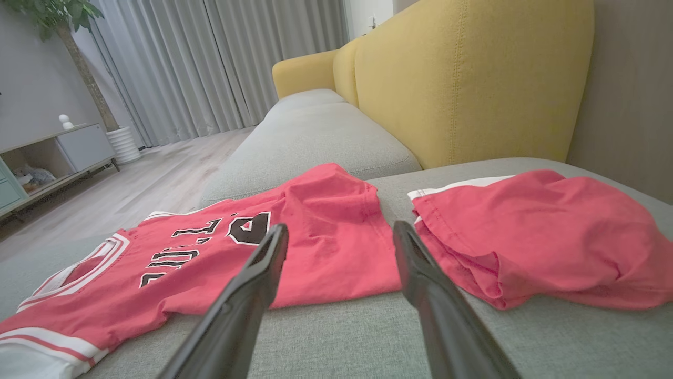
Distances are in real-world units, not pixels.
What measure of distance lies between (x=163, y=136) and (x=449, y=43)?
155.49 inches

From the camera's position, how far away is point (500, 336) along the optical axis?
0.559 feet

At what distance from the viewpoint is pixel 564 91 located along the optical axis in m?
0.492

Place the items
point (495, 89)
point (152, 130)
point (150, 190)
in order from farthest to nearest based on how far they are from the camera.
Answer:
point (152, 130) → point (150, 190) → point (495, 89)

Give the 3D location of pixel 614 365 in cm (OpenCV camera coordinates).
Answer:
(16.4, 9.1, 14.3)

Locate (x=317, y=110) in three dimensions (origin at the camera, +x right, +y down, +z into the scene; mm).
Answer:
(-92, -481, 1236)

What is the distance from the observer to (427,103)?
575 mm

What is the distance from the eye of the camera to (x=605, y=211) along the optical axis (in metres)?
0.206

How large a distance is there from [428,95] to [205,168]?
1976 millimetres

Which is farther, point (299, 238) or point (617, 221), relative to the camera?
point (299, 238)

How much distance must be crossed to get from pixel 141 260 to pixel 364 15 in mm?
2600

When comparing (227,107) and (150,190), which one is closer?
(150,190)

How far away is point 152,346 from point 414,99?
674mm

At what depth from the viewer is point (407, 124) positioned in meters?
0.707

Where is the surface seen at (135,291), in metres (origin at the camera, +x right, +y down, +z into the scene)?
(-0.191, 0.076, 0.242)

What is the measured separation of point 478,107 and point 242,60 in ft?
11.232

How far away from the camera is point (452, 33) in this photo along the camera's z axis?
1.528 feet

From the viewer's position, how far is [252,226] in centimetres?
28.7

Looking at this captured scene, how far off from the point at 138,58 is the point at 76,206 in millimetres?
2170

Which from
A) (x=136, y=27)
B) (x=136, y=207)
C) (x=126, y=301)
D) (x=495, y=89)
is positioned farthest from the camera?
(x=136, y=27)

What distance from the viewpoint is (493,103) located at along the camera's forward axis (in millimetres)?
494

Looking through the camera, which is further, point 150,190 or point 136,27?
point 136,27

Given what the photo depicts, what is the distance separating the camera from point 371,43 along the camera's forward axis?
1.010 meters
